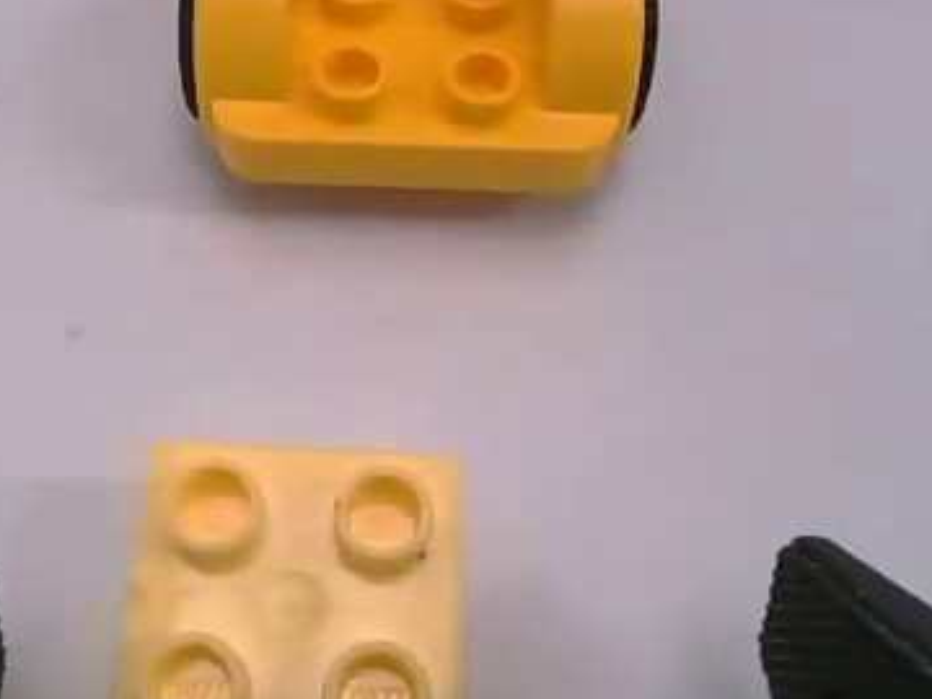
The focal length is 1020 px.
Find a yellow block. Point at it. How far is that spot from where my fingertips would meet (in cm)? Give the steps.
Where the fingertips would meet: pixel (382, 604), depth ≈ 9.5 cm
Yellow block: pixel (286, 666), depth ≈ 9.1 cm
Ahead = object depth − fingertip depth = 9.1 − 9.5 = -0.4 cm
Right of the fingertips ≈ -0.9 cm
Down from the fingertips ≈ 0.4 cm
Total distance = √(ahead² + right² + down²) = √((-0.4)² + (-0.9)² + 0.4²) = 1.1 cm
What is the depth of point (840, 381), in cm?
13.1
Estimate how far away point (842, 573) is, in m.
0.08
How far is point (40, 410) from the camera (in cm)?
12.7
